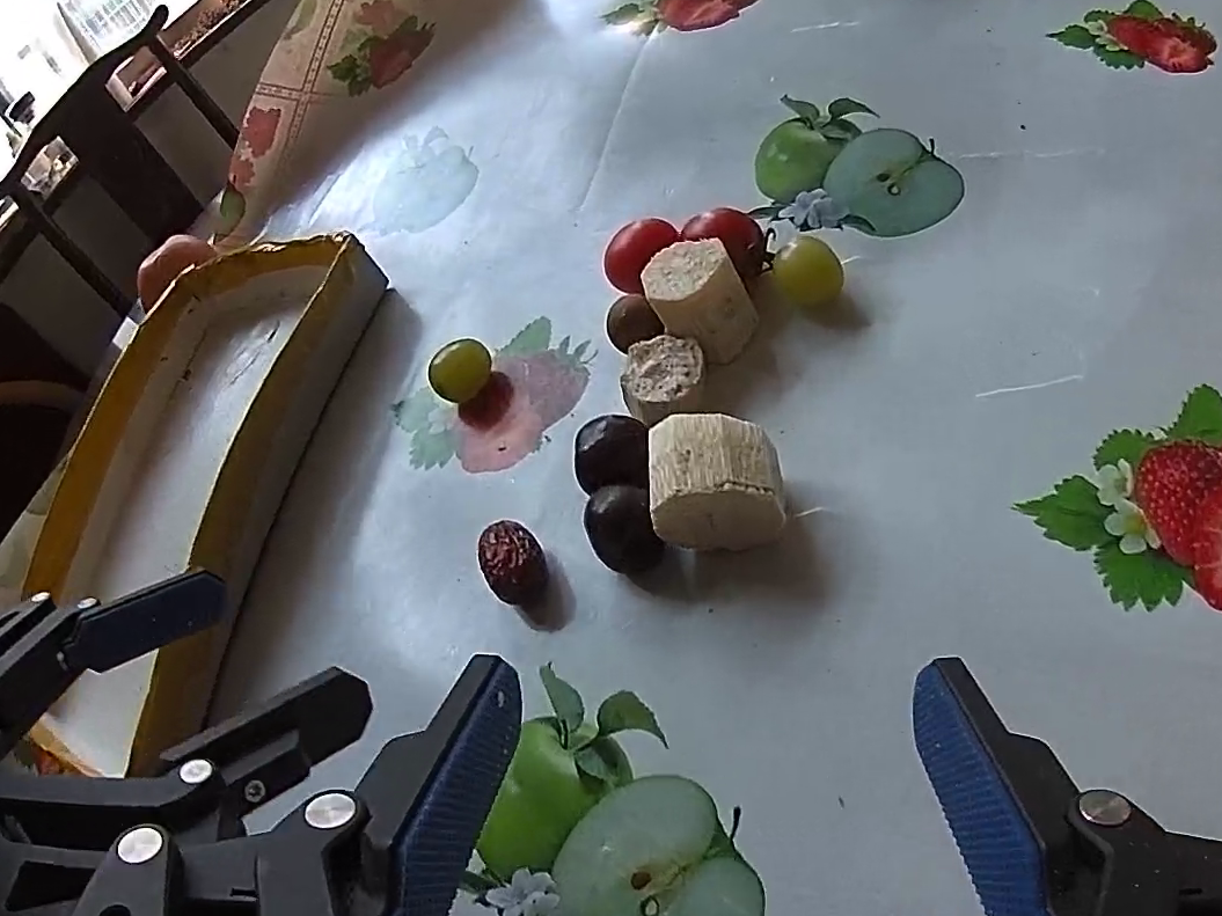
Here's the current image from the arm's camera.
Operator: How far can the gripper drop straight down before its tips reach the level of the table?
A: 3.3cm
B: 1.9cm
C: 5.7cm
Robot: C
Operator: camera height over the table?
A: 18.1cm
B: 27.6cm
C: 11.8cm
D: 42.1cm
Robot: A
